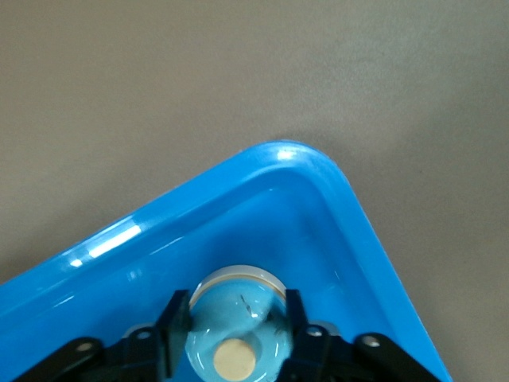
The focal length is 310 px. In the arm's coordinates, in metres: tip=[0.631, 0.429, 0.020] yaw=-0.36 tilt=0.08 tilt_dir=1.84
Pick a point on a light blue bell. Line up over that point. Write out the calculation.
Light blue bell: pixel (238, 330)
Where the gripper would land: (236, 304)
Gap right in the picture ~ 0.003 m
Gap up in the picture ~ -0.005 m
Picture right, in the arm's axes = (cos(yaw), sin(yaw)) = (cos(-0.36), sin(-0.36)) = (0.936, -0.352)
Picture up, in the arm's axes = (-sin(yaw), cos(yaw)) = (0.352, 0.936)
Move = gap right * picture right + gap up * picture up = 0.003 * (0.936, -0.352) + (-0.005) * (0.352, 0.936) = (0.001, -0.006) m
Target = tip + move = (0.631, 0.429) + (0.001, -0.006) = (0.632, 0.423) m
Length of the move = sqrt(0.001**2 + (-0.006)**2) = 0.006 m
Lined up before the move (within 0.02 m)? 0.006 < 0.02, so yes
